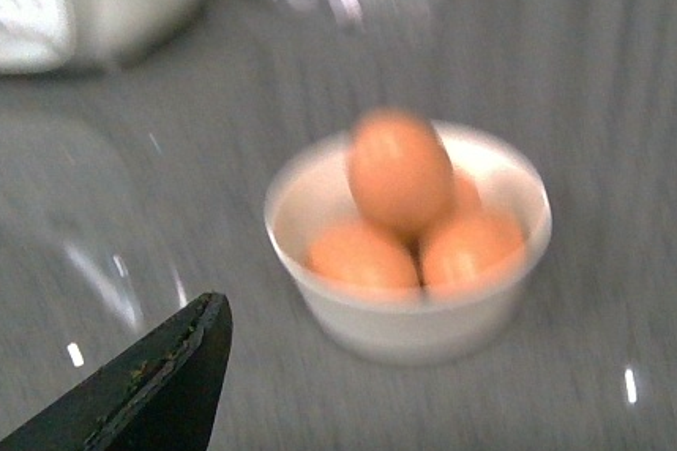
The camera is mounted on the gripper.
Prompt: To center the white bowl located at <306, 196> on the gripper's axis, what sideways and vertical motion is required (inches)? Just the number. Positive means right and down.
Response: [-2.5, 3.3]

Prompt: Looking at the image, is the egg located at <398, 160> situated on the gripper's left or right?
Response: left

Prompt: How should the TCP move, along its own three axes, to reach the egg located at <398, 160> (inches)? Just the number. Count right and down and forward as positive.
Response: [-0.7, 1.9, 5.6]

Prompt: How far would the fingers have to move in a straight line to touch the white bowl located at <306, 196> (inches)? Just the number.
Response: 7.9

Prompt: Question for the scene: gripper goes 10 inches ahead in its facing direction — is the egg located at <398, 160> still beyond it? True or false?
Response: False

